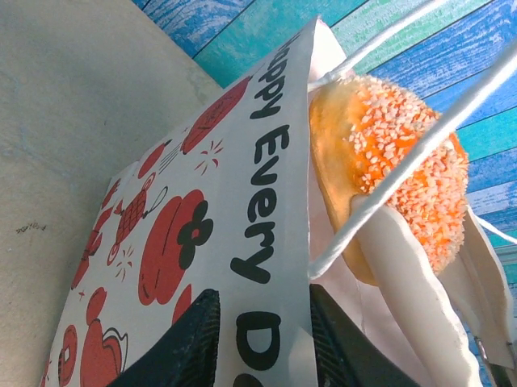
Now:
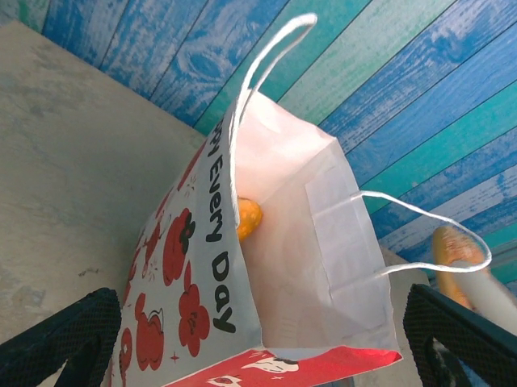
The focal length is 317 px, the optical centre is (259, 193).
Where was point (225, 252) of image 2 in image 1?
[275, 316]
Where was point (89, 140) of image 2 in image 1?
[53, 45]
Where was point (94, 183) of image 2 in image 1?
[54, 107]
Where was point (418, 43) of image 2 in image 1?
[492, 10]
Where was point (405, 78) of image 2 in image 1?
[461, 52]
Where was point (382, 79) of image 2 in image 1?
[433, 47]
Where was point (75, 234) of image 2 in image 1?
[17, 173]
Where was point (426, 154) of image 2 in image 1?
hidden
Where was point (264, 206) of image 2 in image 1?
hidden
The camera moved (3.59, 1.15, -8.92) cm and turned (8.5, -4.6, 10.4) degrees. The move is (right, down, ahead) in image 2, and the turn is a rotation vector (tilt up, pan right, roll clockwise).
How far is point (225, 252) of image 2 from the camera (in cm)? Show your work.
Match in image 1: (275, 316)
Lens distortion: small
Corrected for the turn = (275, 316) rotated by (-8.5, 4.6, -10.4) degrees = (331, 367)
Disparity in y = 367 - 252 = 115 px
Pixels from centre = 367 - 193 = 174 px
Depth = (focal length * move down - pixels from centre * move ahead) / disparity = (317 * 1.15 - 174 * (-8.92)) / 115 = (364.55 - (-1552.08)) / 115 = 1916.63 / 115 = 16.7 cm
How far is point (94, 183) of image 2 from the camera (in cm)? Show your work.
Match in image 1: (54, 107)
Lens distortion: small
Corrected for the turn = (54, 107) rotated by (-8.5, 4.6, -10.4) degrees = (85, 192)
Disparity in x = 85 - 94 = -9 px, too small to triangulate
Estimated depth ~ 42.0 cm
